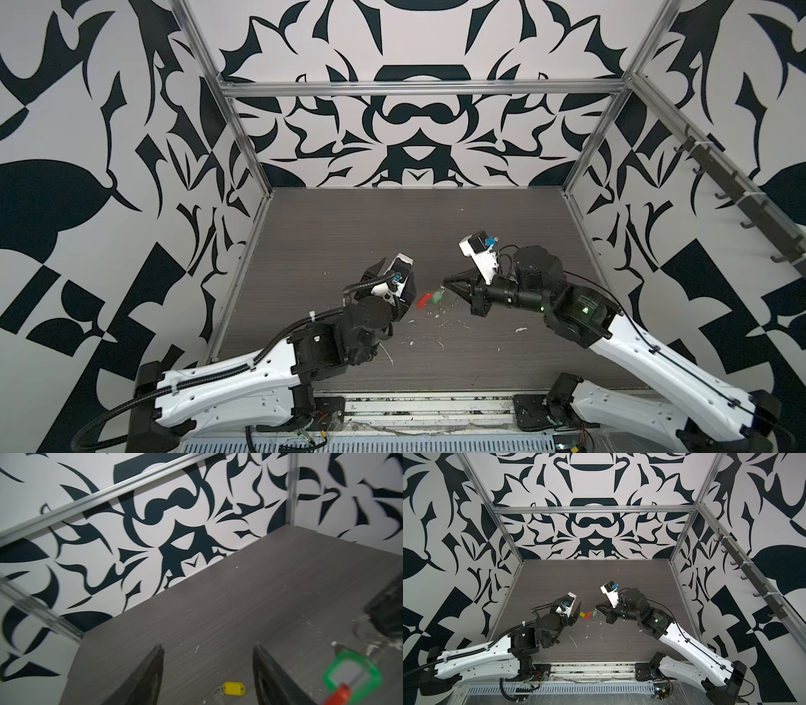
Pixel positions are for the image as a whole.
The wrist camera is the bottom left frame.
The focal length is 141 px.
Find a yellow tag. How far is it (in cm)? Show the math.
Pixel: (234, 689)
Opposite edges: (222, 687), (245, 690)
Apparent span = √((245 − 222)² + (690 − 687)²) = 23 px
Actual span ≈ 5.1 cm
Depth = focal length × actual span ÷ apparent span = 141 × 5.1 ÷ 23 = 31.3 cm
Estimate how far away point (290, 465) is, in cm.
66.7
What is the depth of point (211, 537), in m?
0.688
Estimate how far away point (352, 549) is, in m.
0.510
